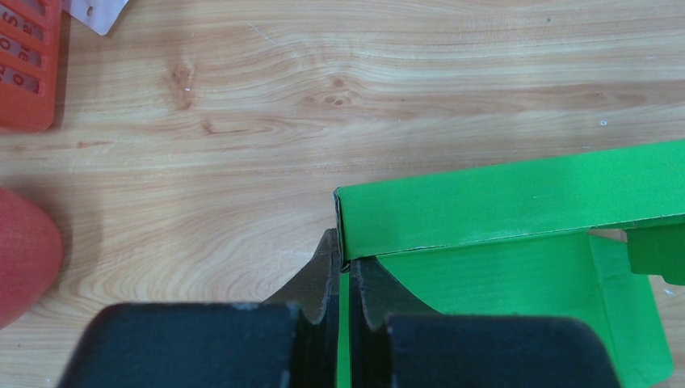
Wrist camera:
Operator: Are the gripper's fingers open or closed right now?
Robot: The gripper looks closed, with its fingertips together at the edge of a green piece.
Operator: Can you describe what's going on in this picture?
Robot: A dark gripper is at the edge of a bright green piece above a light wood-grain surface, with more green panels below and to the right. Two red objects are partly visible along the left side, and a pale item pokes in at the top left.
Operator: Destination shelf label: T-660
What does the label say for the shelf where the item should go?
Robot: The destination shelf label says T-660.
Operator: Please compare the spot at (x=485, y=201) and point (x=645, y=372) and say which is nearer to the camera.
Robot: the spot at (x=485, y=201)
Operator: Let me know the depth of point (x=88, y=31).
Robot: approximately 207 mm
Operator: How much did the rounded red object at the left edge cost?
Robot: I can't tell its price from the photo.
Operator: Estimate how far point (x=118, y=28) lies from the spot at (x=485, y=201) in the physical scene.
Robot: approximately 230 mm
